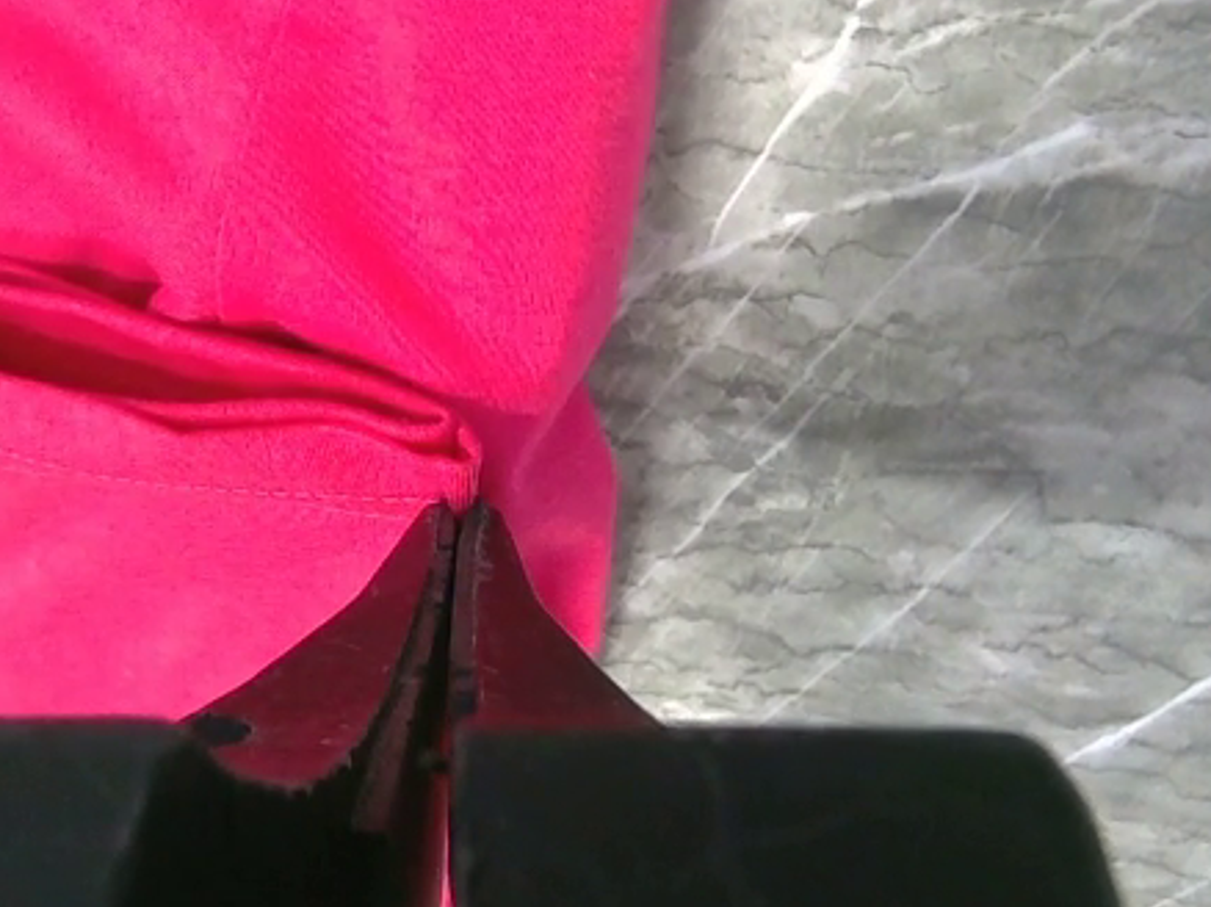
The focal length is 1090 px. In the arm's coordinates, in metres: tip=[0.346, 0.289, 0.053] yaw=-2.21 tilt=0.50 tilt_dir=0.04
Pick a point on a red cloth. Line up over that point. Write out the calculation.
Red cloth: at (120, 153)
Where the gripper would land: (489, 490)
Gap right in the image ≈ -0.059 m
Gap up in the image ≈ 0.043 m
Image right, in the arm's axes = (cos(yaw), sin(yaw)) = (cos(-2.21), sin(-2.21)) = (-0.597, -0.803)
Image up, in the arm's axes = (-sin(yaw), cos(yaw)) = (0.803, -0.597)
Move = gap right × image right + gap up × image up = -0.059 × (-0.597, -0.803) + 0.043 × (0.803, -0.597) = (0.070, 0.022) m
Goal = tip + move = (0.346, 0.289) + (0.070, 0.022) = (0.416, 0.311) m
Length of the move = √(0.070² + 0.022²) = 0.073 m
Already lined up (within 0.02 m)? 0.073 ≥ 0.02, so no
